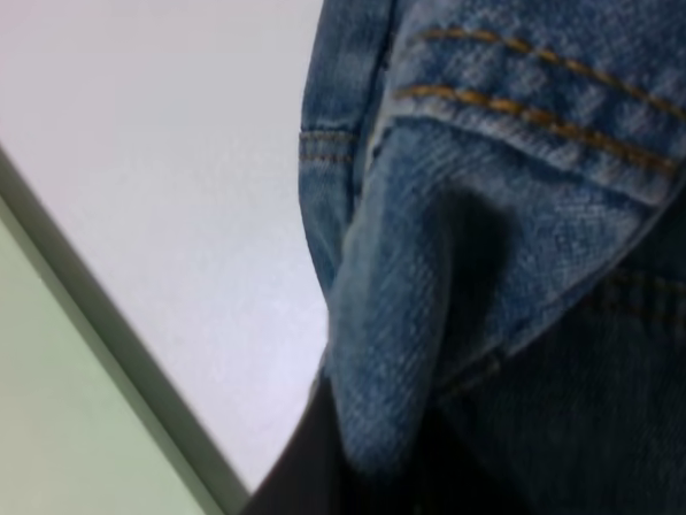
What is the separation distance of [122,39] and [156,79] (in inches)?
0.62

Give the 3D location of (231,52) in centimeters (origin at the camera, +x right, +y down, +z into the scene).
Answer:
(-2.9, -5.4, 18.4)

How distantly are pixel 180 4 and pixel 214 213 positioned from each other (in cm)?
5.7

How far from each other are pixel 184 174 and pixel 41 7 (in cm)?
6.8

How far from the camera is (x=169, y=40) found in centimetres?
19.1

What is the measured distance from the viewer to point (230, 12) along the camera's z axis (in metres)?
0.181

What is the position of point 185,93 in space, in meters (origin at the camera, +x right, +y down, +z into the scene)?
(-0.043, -0.045, 0.192)

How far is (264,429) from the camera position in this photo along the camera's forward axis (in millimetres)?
205

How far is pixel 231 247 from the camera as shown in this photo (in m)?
0.198

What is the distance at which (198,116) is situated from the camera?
192mm

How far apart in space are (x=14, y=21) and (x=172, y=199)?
7.6 cm

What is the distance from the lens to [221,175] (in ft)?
0.636

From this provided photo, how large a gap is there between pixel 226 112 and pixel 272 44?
0.023 m

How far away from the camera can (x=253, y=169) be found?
0.189m

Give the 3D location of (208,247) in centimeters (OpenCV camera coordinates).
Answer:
(-3.9, -0.3, 20.2)

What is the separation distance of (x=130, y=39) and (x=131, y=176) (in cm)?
3.9

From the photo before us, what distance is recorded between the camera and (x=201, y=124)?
0.632ft

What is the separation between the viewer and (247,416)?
0.678 feet
